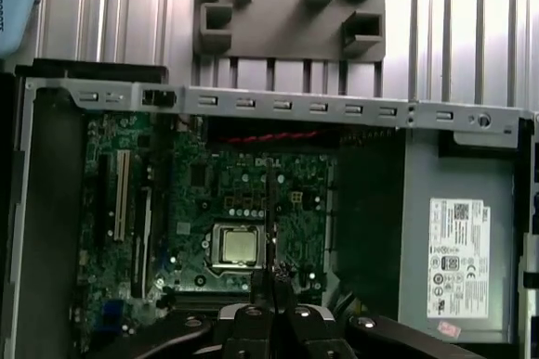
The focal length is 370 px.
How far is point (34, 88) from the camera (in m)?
0.21
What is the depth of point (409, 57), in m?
0.41
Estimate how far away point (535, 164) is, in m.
0.24
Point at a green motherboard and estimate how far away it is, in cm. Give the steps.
Location: (208, 243)
Edge pixels: (80, 230), (324, 246)
Span in pixels = √((324 - 80)² + (246 - 230)²) = 245 px
Actual span ≈ 24.4 cm
Depth = focal length · actual span / span in pixels = 370 · 24.4 / 245 = 36.8 cm
